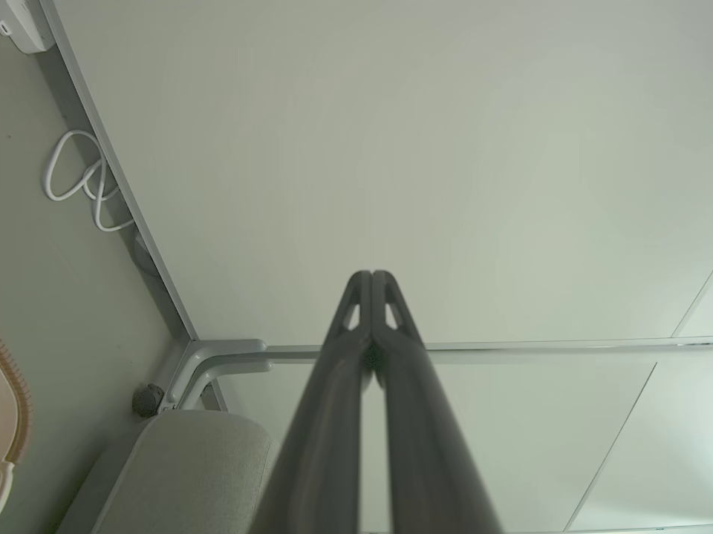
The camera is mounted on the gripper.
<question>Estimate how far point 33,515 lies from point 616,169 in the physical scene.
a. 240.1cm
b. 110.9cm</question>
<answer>b</answer>
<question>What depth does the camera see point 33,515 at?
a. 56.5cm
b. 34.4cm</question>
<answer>a</answer>
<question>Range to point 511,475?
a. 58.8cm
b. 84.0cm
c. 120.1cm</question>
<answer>c</answer>
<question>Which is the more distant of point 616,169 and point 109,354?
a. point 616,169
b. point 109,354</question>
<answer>b</answer>
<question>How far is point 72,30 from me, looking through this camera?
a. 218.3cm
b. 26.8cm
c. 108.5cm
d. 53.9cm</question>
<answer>d</answer>
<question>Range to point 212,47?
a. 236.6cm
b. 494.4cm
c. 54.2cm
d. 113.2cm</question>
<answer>c</answer>
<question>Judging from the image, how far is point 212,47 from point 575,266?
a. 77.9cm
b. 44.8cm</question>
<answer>a</answer>
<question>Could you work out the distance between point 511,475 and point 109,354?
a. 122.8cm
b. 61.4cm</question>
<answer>a</answer>
